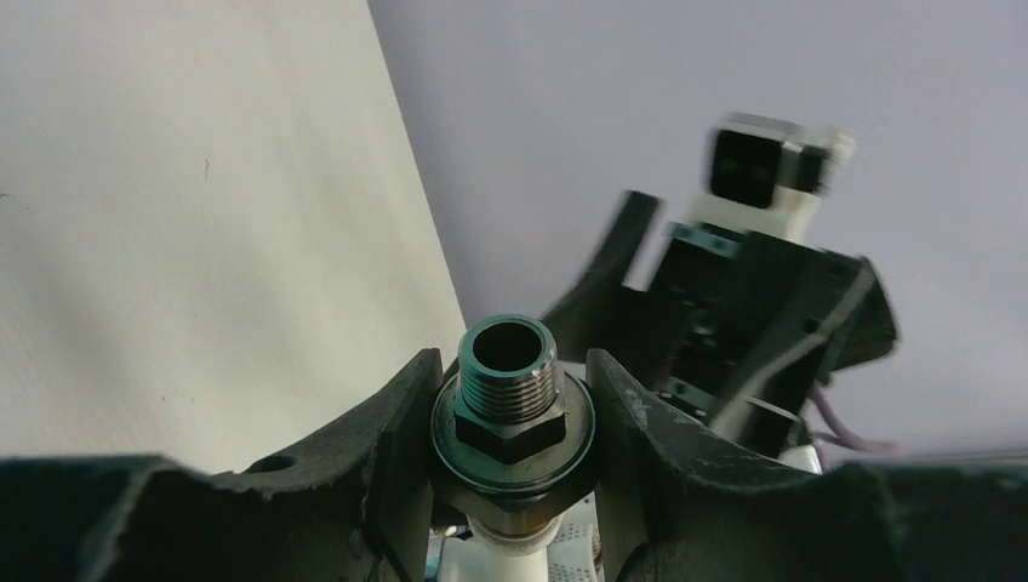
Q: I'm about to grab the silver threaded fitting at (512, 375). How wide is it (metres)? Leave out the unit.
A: 0.022
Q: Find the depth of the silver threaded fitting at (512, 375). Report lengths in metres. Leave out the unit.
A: 0.103
